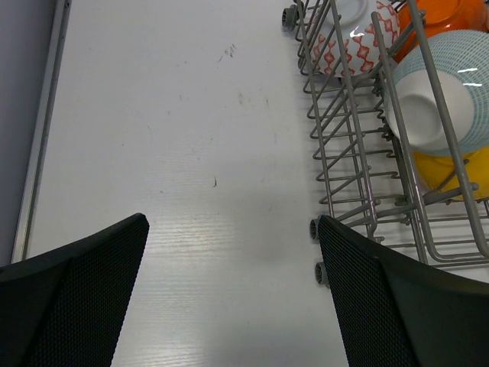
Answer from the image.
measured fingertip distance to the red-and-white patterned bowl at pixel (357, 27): 32 cm
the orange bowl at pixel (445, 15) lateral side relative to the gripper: right
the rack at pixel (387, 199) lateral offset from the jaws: 20 cm right
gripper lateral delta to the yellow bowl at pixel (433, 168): 22 cm right
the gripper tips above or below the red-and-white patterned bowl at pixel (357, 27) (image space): below
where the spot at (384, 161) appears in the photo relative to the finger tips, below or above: above
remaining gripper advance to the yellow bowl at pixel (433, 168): 15 cm
